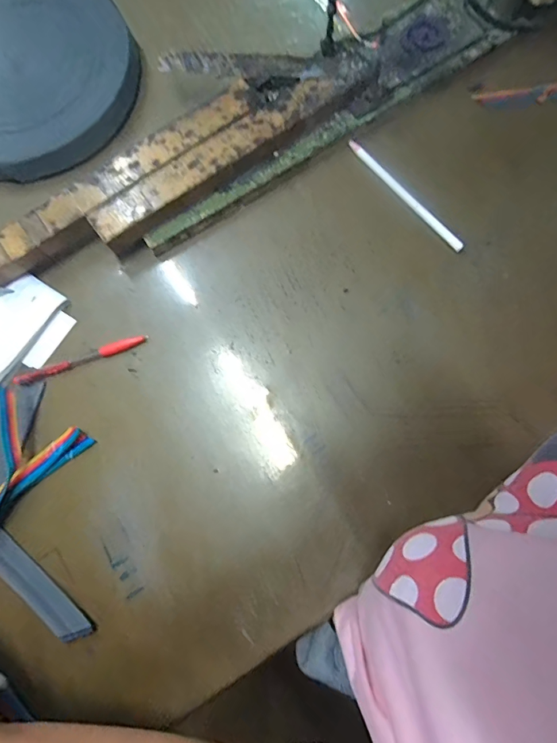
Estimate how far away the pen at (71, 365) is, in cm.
40.3
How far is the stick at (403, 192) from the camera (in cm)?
42.3
